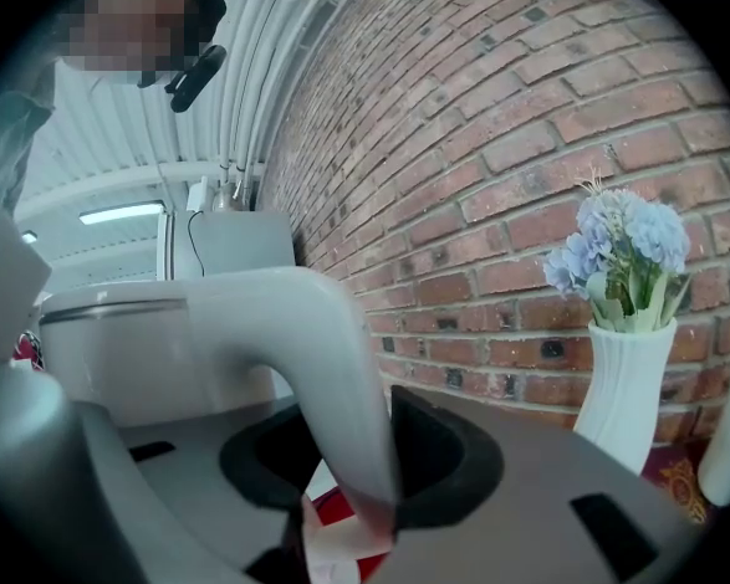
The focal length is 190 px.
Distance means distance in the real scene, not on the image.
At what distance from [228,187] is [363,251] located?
0.763m

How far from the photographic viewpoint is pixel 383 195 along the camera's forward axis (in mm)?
413

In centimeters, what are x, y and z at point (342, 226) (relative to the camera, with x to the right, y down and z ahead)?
(-6.9, -20.3, 56.4)

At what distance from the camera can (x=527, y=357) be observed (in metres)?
0.217

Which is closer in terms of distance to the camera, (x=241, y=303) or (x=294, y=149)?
(x=241, y=303)

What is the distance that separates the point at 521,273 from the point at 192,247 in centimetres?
91.3

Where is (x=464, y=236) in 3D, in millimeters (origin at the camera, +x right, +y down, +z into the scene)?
(163, -91, 283)

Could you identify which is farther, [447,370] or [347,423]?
[447,370]

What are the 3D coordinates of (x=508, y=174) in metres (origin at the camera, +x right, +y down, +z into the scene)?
(0.205, -0.170, 0.209)

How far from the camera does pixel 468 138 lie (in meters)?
0.239

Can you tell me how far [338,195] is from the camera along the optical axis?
56.1cm

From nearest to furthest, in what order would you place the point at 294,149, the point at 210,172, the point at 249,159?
the point at 294,149 → the point at 249,159 → the point at 210,172

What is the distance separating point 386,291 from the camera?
449 mm

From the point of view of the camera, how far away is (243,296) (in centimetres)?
6.5

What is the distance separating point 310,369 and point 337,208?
23.68 inches

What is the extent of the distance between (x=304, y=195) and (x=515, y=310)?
34.72 inches

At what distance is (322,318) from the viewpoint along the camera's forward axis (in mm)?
63

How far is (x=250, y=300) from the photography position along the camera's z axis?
0.065 m

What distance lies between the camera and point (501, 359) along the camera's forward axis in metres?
0.250

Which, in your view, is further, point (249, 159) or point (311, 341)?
point (249, 159)

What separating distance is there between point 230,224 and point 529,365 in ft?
3.123

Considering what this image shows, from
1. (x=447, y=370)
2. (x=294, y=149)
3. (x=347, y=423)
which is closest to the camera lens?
(x=347, y=423)

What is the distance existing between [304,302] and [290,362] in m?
0.023
